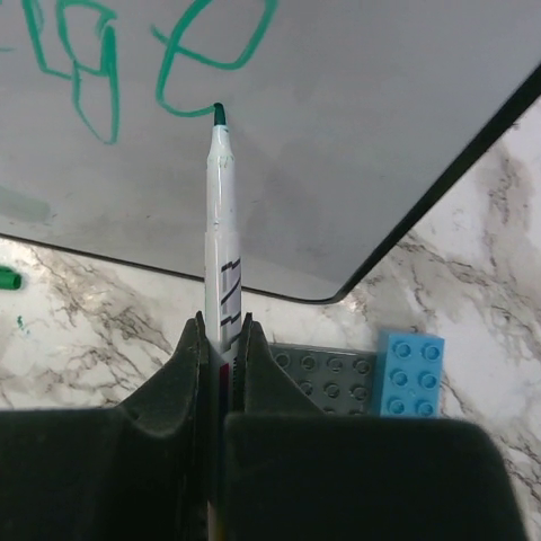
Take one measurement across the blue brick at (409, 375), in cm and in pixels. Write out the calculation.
Real span ~ 3.4 cm
Opposite edges: (376, 372), (440, 378)
Span in pixels = sqrt((440 - 376)**2 + (378 - 372)**2) = 64 px
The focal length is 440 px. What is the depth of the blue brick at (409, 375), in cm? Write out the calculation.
Distance from the camera = focal length * real span / span in pixels = 440 * 3.4 / 64 = 23.4 cm
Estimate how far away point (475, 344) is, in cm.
27.4
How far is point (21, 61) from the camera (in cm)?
12.5
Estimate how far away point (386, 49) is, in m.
0.096
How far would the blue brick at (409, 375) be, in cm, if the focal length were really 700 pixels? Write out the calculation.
Distance from the camera = focal length * real span / span in pixels = 700 * 3.4 / 64 = 37.2 cm
